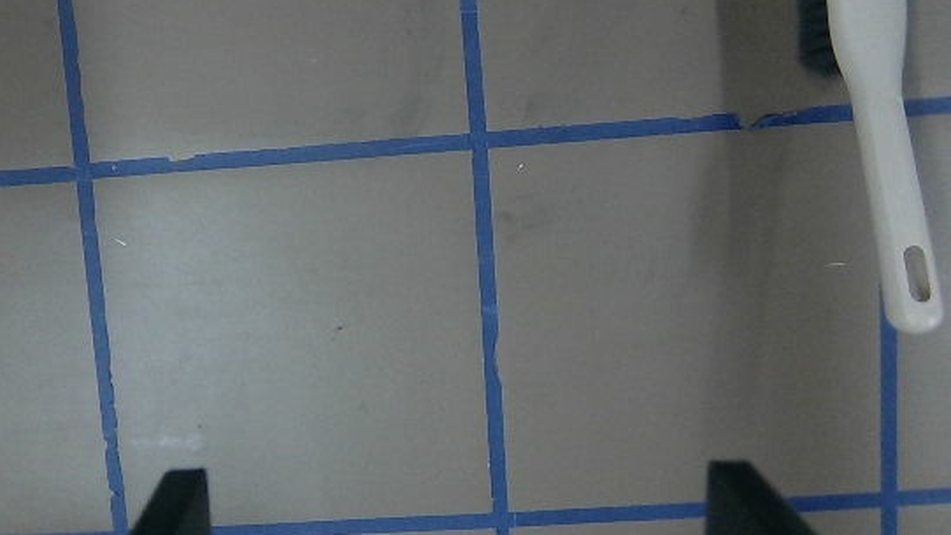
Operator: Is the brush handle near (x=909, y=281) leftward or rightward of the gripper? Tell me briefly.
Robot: Right, I think.
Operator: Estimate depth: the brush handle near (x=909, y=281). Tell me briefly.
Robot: Estimated at 401 mm.
